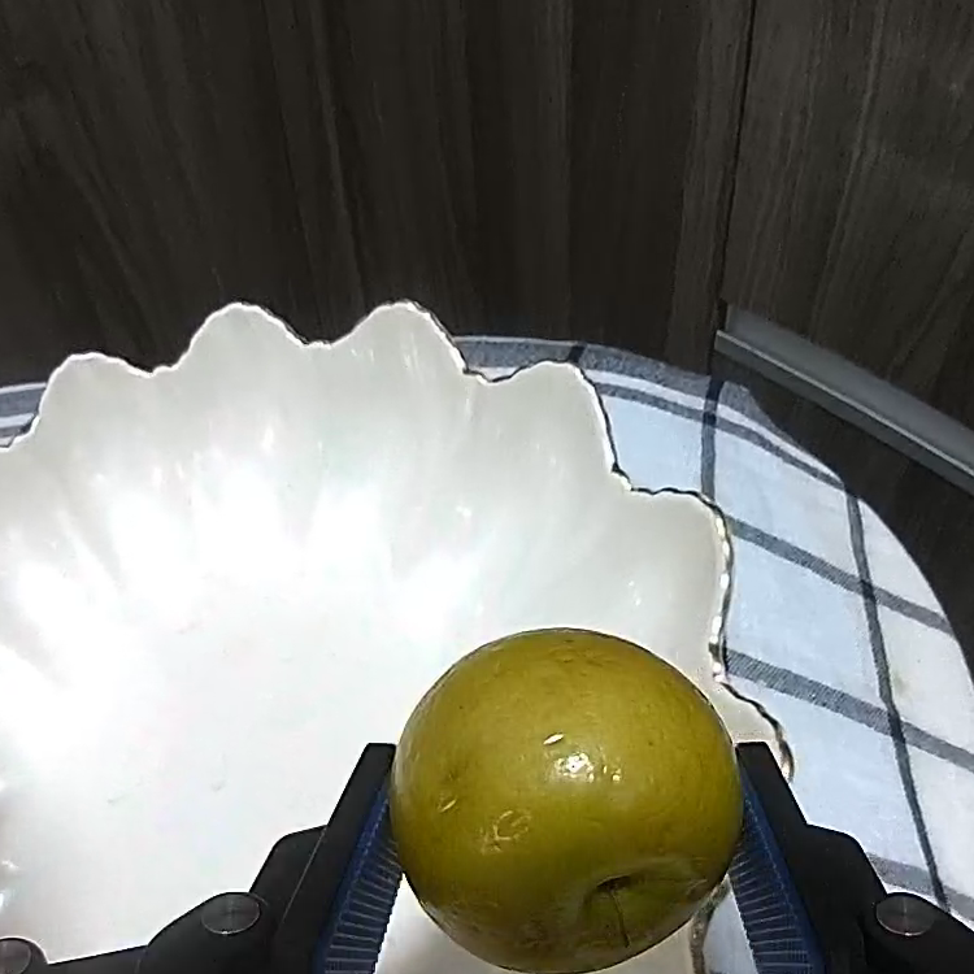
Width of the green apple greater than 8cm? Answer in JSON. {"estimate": false}
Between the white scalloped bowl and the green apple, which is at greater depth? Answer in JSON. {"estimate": "white scalloped bowl"}
